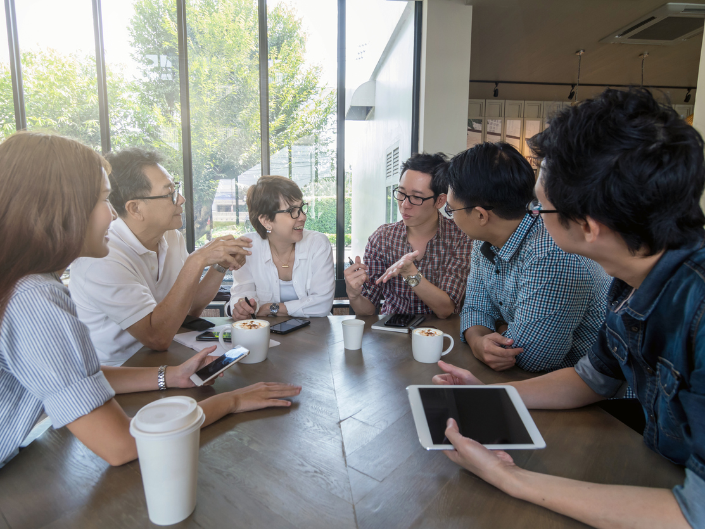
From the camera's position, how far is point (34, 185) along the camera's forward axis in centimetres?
83

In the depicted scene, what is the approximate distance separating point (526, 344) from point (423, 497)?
2.57 feet

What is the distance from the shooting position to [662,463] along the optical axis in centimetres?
86

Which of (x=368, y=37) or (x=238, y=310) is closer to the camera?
(x=238, y=310)

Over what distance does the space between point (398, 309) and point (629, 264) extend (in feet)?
5.34

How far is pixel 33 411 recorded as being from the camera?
826 mm

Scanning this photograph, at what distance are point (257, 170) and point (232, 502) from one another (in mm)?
4018

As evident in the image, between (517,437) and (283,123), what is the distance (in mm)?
4136

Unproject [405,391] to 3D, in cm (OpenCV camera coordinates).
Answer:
(15, 36, 118)

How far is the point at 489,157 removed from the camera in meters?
1.62

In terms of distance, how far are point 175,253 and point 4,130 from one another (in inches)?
126

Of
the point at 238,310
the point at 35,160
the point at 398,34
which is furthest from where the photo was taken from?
the point at 398,34

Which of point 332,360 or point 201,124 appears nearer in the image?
point 332,360

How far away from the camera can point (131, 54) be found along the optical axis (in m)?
4.03

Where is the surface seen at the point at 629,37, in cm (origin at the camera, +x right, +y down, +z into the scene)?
(311, -256, 479)

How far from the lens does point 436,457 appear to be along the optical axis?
2.87 ft

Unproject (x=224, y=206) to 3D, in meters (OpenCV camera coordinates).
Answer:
(-1.36, -0.62, 4.39)

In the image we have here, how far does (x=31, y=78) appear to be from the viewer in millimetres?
3922

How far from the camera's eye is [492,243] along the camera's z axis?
68.8 inches

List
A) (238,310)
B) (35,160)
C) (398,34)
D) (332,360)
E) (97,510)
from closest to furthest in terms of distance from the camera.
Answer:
1. (97,510)
2. (35,160)
3. (332,360)
4. (238,310)
5. (398,34)

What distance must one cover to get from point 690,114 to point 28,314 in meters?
9.27

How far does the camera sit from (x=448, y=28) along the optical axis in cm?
391

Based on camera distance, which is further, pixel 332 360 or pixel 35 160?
pixel 332 360
